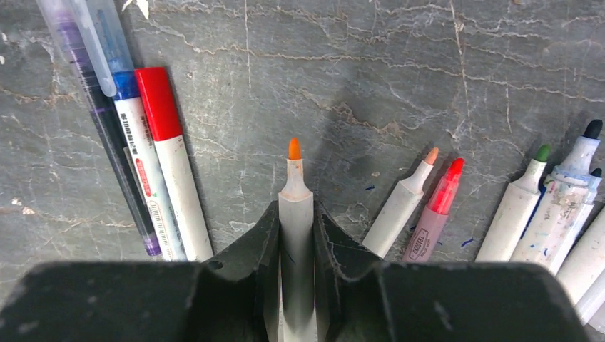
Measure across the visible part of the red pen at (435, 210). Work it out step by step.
Actual size ≈ 1.0 cm
Edges: (425, 206), (447, 216)
Apparent size = sqrt((447 - 425)^2 + (216 - 206)^2) = 24 px
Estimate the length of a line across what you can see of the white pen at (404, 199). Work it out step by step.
Actual size ≈ 1.2 cm
Edges: (392, 192), (416, 206)
Apparent size = sqrt((416 - 392)^2 + (206 - 192)^2) = 28 px
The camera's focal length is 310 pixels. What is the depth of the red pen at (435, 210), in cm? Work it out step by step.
Depth = focal length * actual size / apparent size = 310 * 1.0 / 24 = 12.9 cm
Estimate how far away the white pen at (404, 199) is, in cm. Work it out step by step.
Depth = focal length * actual size / apparent size = 310 * 1.2 / 28 = 13.3 cm
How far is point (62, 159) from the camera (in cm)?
15.3
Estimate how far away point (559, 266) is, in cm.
14.8
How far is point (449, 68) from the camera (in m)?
0.126
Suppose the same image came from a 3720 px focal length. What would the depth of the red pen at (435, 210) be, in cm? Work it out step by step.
Depth = focal length * actual size / apparent size = 3720 * 1.0 / 24 = 155.0 cm
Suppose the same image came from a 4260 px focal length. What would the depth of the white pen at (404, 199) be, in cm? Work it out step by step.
Depth = focal length * actual size / apparent size = 4260 * 1.2 / 28 = 182.6 cm
